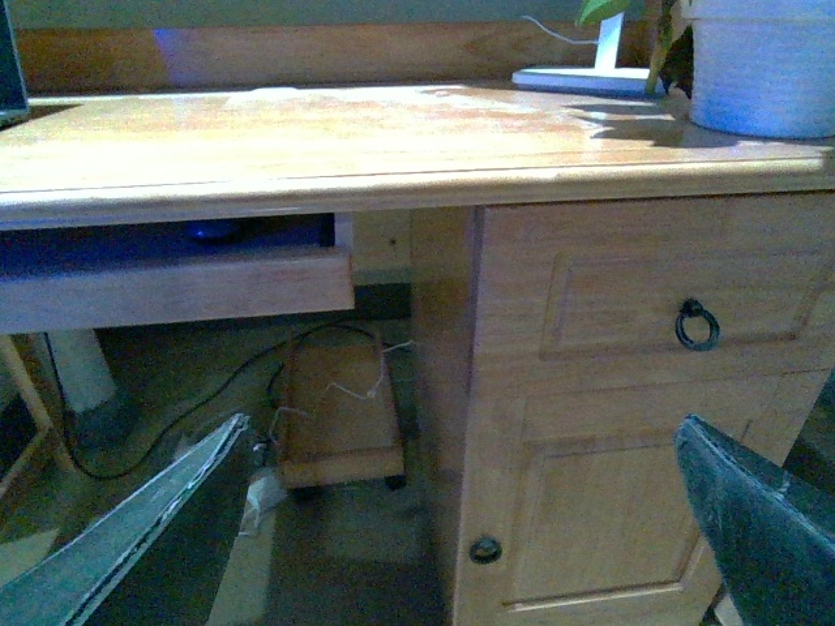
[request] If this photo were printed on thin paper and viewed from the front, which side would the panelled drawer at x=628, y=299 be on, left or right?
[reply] right
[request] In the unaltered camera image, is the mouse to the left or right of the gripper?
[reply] left
